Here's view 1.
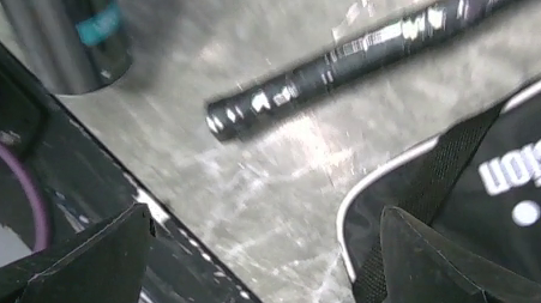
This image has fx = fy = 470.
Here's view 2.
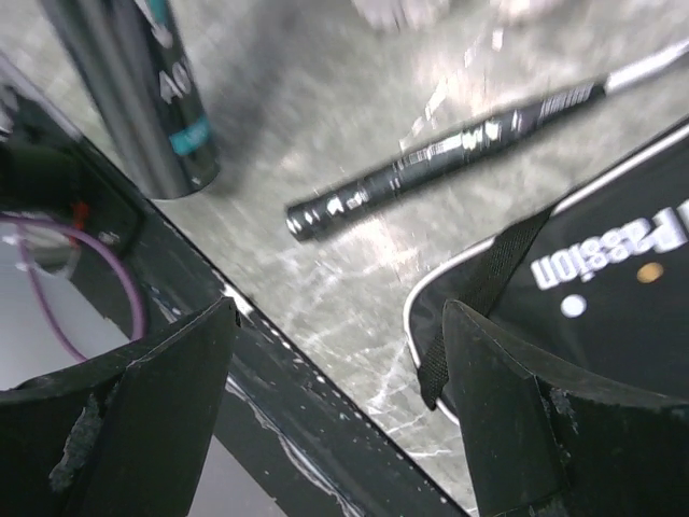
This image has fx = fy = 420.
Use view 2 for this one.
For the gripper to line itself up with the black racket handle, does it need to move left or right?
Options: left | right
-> right
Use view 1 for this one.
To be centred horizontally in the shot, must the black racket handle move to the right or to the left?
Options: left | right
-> left
